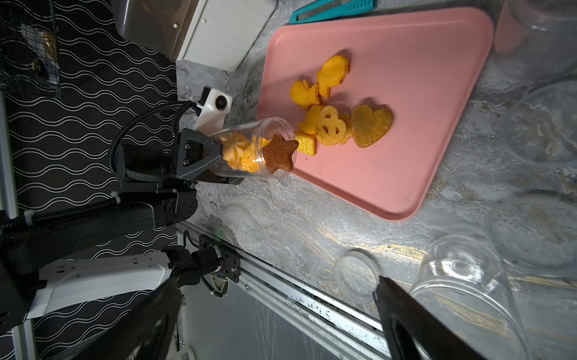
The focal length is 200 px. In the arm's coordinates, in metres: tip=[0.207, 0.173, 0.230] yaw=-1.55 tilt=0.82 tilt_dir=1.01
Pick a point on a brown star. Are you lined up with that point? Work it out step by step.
Brown star: pixel (280, 153)
Spot straight below the gripper: (395, 212)
Gap right in the image ≈ -0.092 m
Gap up in the image ≈ 0.069 m
Image right, in the arm's axes = (cos(yaw), sin(yaw)) = (cos(-1.55), sin(-1.55)) = (0.021, -1.000)
Image up, in the arm's axes = (-sin(yaw), cos(yaw)) = (1.000, 0.021)
Move = gap right × image right + gap up × image up = -0.092 × (0.021, -1.000) + 0.069 × (1.000, 0.021) = (0.067, 0.093) m
New position = tip + move = (0.207, 0.173) + (0.067, 0.093) = (0.274, 0.266) m
Length of the move = √(0.067² + 0.093²) = 0.115 m
Lined up (within 0.02 m)? 0.115 ≥ 0.02, so no
